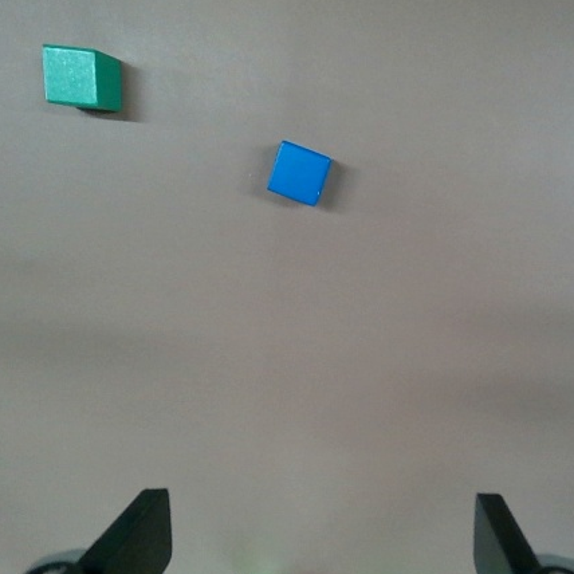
To center the blue cube located at 301,169 on the gripper's axis, what sideways and vertical motion is required (cm)?
Answer: left: 5 centimeters, up: 16 centimeters
Is the blue cube located at 301,169 beyond where the jaws end up after a 16 centimeters advance along their pointing direction? Return a boolean.
Answer: true
